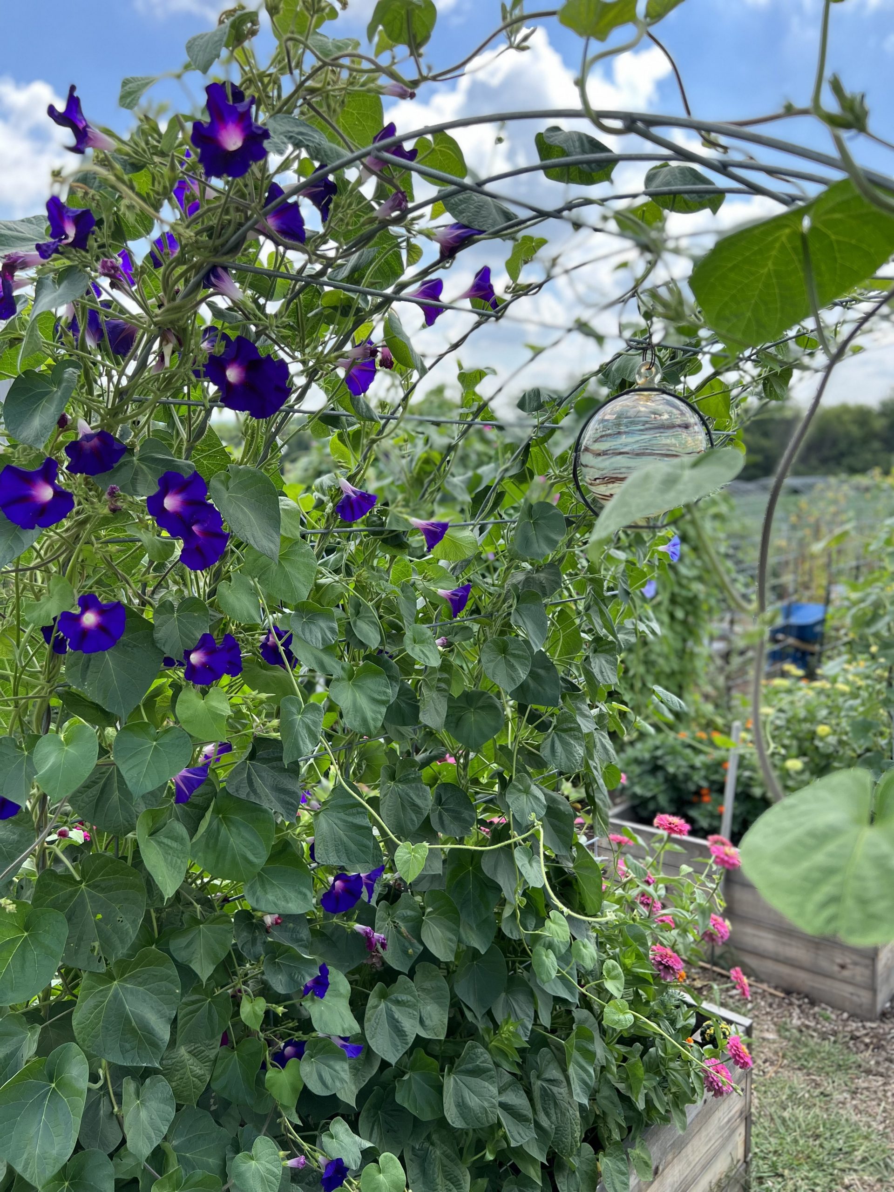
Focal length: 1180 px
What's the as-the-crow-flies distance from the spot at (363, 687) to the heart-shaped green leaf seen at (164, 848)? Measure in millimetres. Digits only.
214
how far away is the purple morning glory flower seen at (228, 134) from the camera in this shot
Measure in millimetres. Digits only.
734
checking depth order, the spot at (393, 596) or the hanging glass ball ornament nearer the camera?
hanging glass ball ornament
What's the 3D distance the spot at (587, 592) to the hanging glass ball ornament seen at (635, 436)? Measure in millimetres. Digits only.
332
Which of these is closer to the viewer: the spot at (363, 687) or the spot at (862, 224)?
spot at (862, 224)
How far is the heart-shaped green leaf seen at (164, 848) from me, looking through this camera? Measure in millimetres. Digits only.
854
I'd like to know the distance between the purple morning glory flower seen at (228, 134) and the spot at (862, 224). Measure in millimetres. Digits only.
385
